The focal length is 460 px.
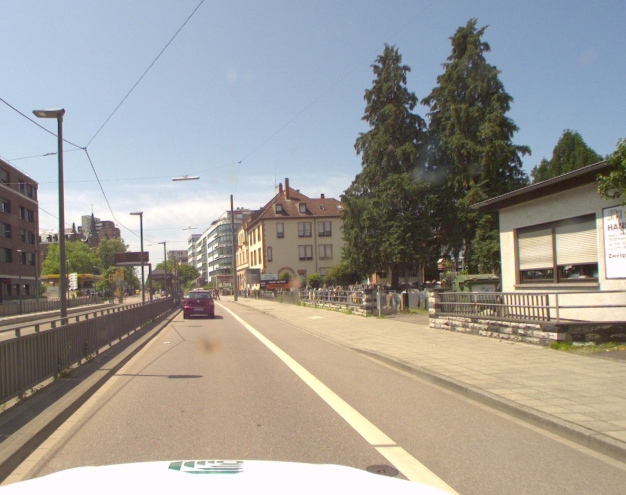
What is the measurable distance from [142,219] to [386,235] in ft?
47.2

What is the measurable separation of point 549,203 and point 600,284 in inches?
94.7

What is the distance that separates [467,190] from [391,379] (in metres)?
24.5

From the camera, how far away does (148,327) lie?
52.2ft

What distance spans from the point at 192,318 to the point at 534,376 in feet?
58.9

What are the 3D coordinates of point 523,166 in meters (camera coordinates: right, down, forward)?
(11.29, -4.35, 30.39)

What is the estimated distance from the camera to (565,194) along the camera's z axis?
504 inches

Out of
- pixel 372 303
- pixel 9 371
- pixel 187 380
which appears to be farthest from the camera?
pixel 372 303

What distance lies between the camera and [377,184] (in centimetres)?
3041

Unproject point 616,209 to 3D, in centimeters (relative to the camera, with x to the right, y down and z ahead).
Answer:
(594, -69, 1140)

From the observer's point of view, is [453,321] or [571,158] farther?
[571,158]

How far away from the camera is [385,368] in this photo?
8.69 m

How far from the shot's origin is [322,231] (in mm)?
70480

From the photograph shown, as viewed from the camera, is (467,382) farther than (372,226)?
No

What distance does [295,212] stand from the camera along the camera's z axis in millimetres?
70043

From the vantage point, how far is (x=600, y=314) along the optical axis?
38.6 ft

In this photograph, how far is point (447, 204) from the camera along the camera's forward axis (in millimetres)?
30821

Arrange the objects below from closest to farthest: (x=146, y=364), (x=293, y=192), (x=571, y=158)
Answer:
(x=146, y=364), (x=571, y=158), (x=293, y=192)

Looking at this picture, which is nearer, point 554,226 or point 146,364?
point 146,364

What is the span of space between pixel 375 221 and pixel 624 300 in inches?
694

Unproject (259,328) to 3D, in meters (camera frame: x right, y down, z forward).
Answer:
(-2.06, 2.96, 17.02)

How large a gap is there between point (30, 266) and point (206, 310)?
1781 inches

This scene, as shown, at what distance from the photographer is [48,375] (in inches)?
252
